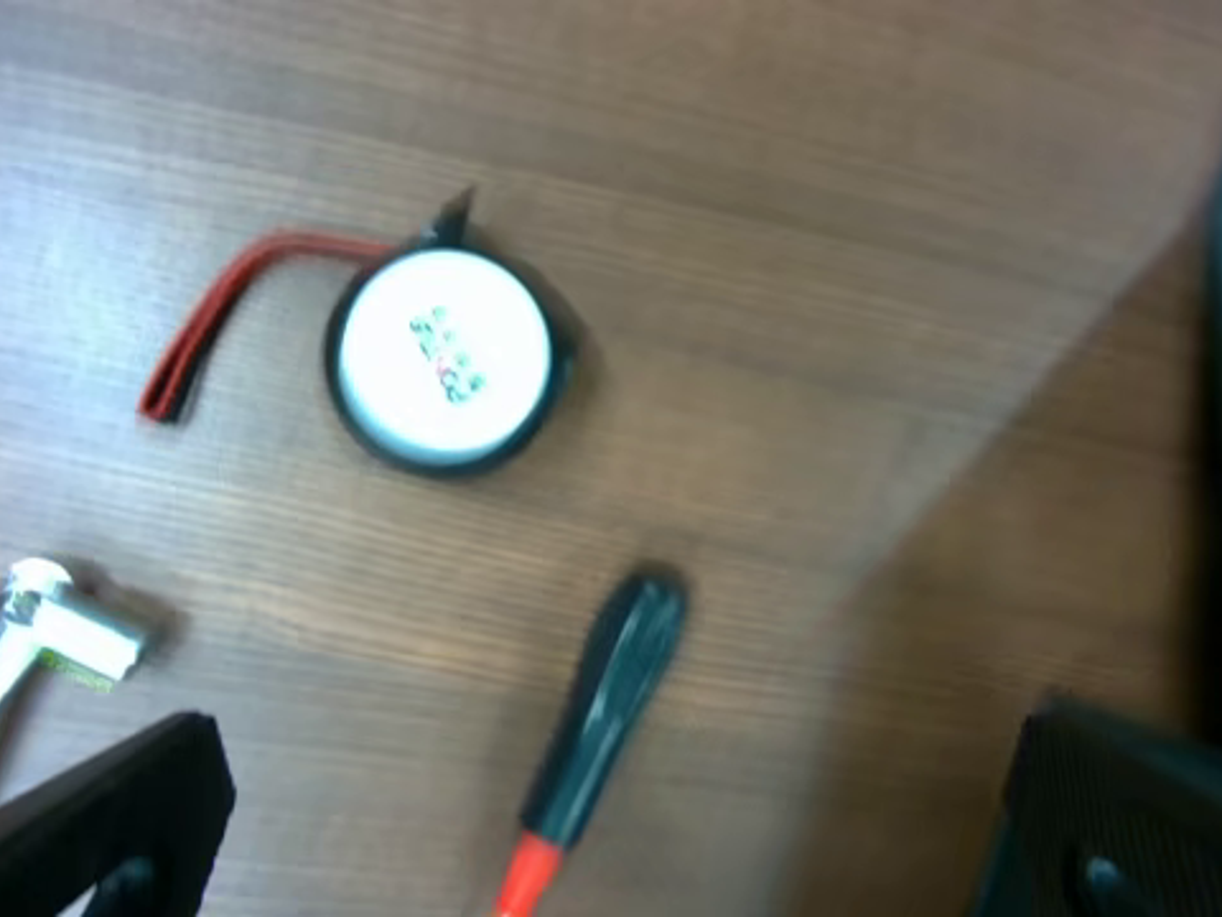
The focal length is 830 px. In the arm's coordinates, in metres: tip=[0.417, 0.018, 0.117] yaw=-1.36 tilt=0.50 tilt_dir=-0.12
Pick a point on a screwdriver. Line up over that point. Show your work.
Screwdriver: at (632, 640)
Where the gripper would land: (537, 591)
Gap right in the image ≈ 0.022 m
Gap up in the image ≈ -0.011 m
Image right, in the arm's axes = (cos(yaw), sin(yaw)) = (cos(-1.36), sin(-1.36)) = (0.209, -0.978)
Image up, in the arm's axes = (-sin(yaw), cos(yaw)) = (0.978, 0.209)
Move = gap right × image right + gap up × image up = 0.022 × (0.209, -0.978) + (-0.011) × (0.978, 0.209) = (-0.006, -0.024) m
Goal = tip + move = (0.417, 0.018) + (-0.006, -0.024) = (0.411, -0.006) m
Distance to move = √((-0.006)² + (-0.024)²) = 0.025 m
Lined up already (within 0.02 m)? 0.025 ≥ 0.02, so no
